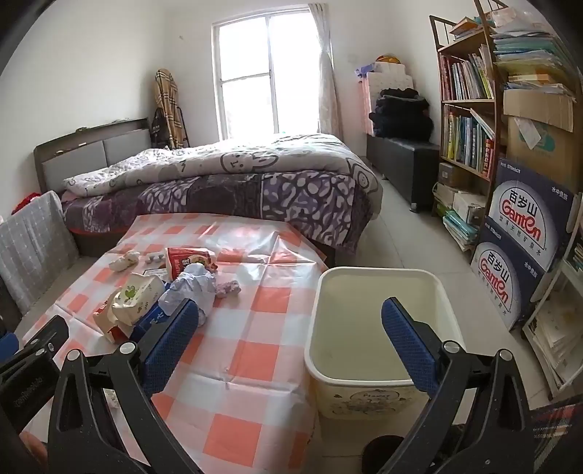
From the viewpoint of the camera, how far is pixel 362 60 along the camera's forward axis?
72.81 inches

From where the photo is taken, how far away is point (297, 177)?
2.148 feet

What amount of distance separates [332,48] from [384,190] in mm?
1823

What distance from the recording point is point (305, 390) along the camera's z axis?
227 millimetres

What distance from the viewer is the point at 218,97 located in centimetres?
234.3

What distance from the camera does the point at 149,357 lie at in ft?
0.200

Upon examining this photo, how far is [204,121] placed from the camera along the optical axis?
98.12 inches

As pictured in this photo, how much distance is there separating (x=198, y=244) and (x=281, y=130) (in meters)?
2.453

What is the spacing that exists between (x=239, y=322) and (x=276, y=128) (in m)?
2.660

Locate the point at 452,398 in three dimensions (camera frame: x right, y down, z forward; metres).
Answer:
(0.046, 0.045, 0.039)

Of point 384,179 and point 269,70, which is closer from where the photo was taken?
point 384,179

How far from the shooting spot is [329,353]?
45.7 centimetres

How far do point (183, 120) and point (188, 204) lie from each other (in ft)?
8.455

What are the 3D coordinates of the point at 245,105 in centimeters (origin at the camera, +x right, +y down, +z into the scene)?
(-58.4, -167.6, 243.1)

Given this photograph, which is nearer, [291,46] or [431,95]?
[431,95]

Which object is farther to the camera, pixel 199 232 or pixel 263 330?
pixel 199 232

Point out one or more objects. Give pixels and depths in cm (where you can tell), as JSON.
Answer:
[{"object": "cream bin", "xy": [379, 329]}, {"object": "bookshelf", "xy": [470, 109]}, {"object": "bed", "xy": [237, 186], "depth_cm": 67.3}]

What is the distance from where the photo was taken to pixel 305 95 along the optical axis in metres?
2.273
